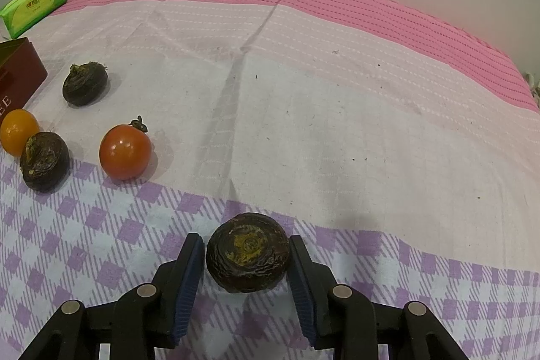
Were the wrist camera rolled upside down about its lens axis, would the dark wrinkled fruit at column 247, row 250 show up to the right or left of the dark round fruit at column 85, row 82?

Left

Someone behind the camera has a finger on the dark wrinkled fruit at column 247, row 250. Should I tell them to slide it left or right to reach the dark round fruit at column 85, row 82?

Left

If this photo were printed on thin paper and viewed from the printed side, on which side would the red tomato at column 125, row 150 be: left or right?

Left

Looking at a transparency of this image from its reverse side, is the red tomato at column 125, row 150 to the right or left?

Right

